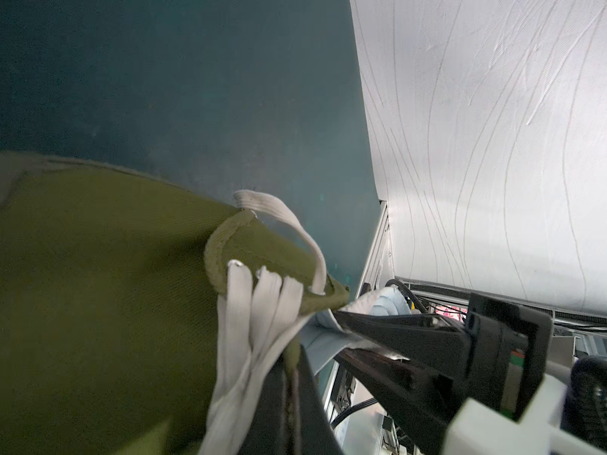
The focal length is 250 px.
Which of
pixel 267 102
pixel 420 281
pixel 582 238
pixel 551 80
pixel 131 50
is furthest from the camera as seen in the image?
pixel 420 281

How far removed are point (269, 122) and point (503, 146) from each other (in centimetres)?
43.7

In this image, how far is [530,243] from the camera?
0.553 meters

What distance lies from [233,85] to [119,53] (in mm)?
74

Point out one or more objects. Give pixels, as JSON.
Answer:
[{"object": "laces", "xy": [261, 299]}]

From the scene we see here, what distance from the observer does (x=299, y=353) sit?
8.8 cm

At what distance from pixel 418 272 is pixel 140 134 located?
0.755 metres

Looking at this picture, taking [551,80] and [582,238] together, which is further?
[582,238]

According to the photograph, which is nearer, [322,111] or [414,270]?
[322,111]

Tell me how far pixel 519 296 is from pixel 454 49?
57.2cm

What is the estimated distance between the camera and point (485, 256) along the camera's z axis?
61.8 centimetres

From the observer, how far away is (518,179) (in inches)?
18.77

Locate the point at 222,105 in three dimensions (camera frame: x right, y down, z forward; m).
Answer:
(-0.055, -0.076, 0.164)

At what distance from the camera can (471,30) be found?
0.364 metres

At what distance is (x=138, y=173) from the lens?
12.0cm

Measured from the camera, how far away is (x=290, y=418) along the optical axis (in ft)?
0.220

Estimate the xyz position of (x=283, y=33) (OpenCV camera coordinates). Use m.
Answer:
(-0.018, -0.159, 0.219)

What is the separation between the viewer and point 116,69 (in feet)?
0.356
